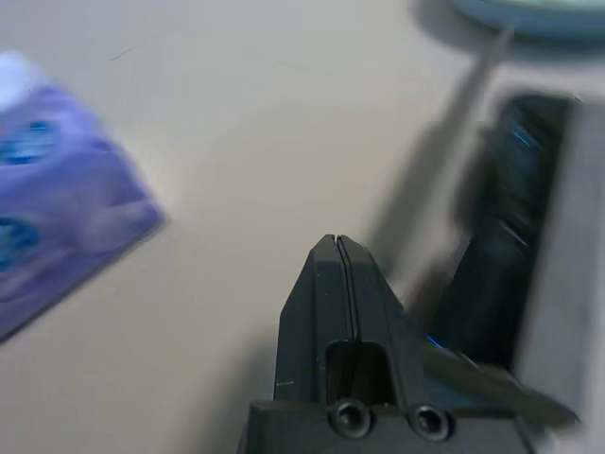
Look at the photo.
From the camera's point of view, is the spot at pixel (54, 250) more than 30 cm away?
no

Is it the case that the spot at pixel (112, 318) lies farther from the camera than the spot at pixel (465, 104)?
no

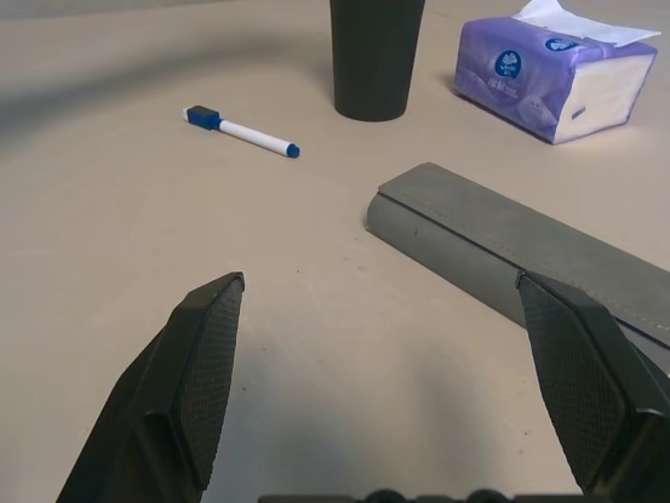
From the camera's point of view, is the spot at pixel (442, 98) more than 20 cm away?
yes

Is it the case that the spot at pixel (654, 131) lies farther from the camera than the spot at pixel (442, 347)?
yes

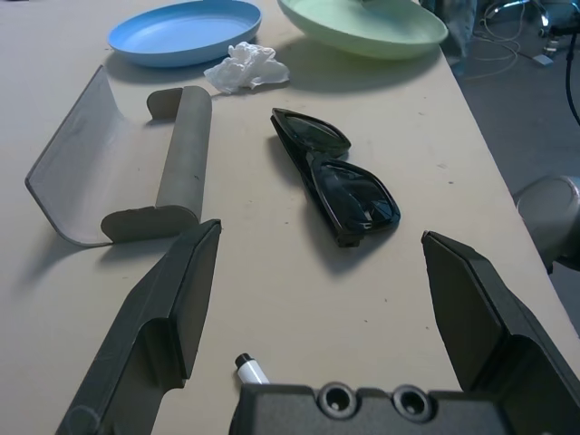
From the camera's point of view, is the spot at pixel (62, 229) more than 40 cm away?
no

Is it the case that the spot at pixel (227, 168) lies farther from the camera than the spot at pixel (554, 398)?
yes

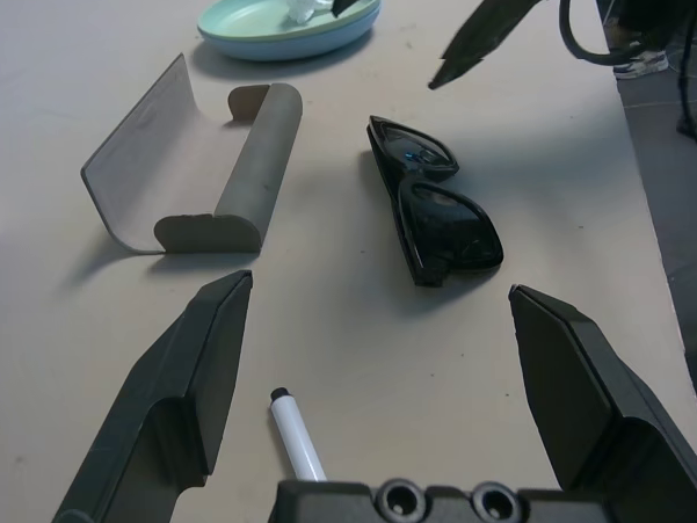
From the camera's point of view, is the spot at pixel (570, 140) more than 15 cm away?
yes

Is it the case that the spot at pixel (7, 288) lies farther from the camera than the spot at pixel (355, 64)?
no

